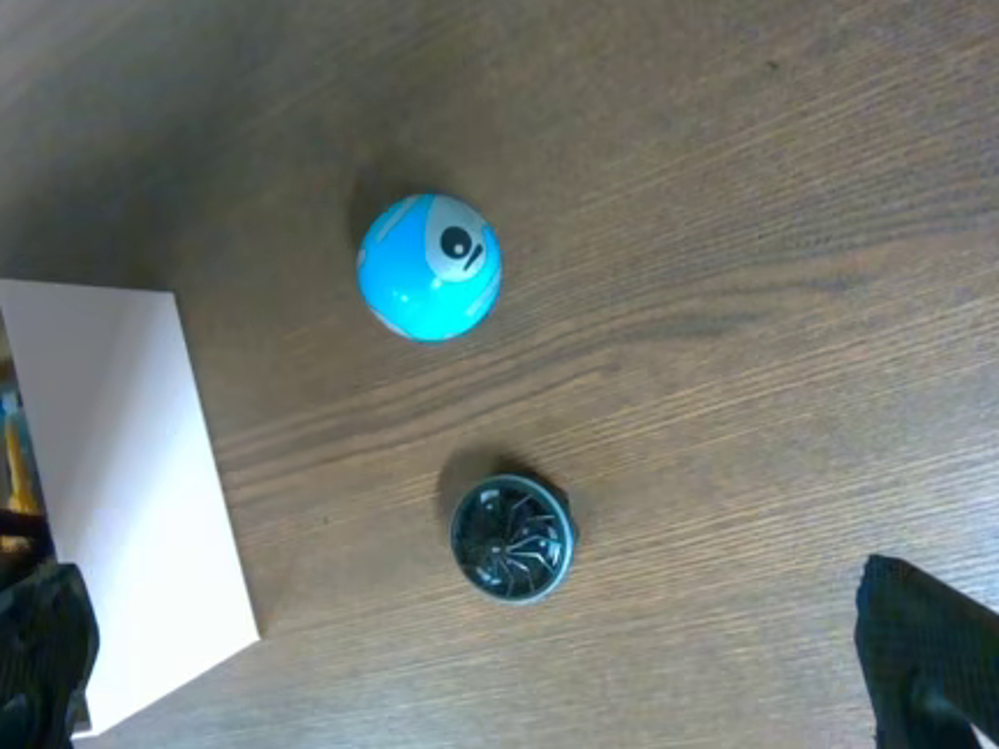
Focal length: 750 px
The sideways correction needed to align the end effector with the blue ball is 1.2 centimetres left.
